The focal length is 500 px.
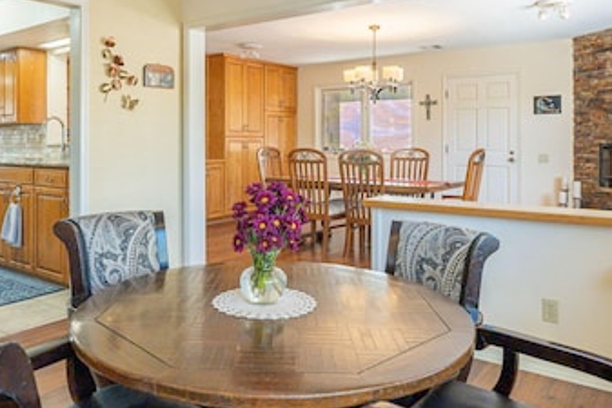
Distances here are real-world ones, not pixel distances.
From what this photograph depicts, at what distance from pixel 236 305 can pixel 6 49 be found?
15.3ft

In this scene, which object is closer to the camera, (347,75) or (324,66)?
(347,75)

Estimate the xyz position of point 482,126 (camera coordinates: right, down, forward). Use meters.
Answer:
(2.32, -1.07, 6.73)

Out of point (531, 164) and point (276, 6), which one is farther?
point (531, 164)

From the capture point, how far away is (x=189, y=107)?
381cm

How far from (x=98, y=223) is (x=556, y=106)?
5913 millimetres

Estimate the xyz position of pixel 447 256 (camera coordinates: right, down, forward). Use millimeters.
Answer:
(502, 175, 1882)

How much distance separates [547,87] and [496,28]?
130cm

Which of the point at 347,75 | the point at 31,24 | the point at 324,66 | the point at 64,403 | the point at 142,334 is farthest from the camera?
the point at 324,66

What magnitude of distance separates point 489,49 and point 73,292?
617cm

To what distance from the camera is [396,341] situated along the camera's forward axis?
4.37 ft

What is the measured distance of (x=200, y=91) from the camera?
390 centimetres

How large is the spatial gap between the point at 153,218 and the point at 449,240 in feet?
3.93

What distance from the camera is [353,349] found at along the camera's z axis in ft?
4.23

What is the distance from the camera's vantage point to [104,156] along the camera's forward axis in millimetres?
3352

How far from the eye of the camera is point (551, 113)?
628 cm

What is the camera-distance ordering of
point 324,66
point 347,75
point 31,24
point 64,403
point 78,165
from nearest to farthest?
1. point 64,403
2. point 78,165
3. point 31,24
4. point 347,75
5. point 324,66

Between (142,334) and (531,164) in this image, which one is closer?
(142,334)

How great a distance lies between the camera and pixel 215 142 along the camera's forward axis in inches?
272

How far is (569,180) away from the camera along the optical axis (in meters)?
6.29

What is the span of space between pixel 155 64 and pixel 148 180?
0.87 m

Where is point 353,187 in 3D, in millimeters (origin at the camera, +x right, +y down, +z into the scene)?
(416, -173, 4610)

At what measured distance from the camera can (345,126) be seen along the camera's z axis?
788 cm
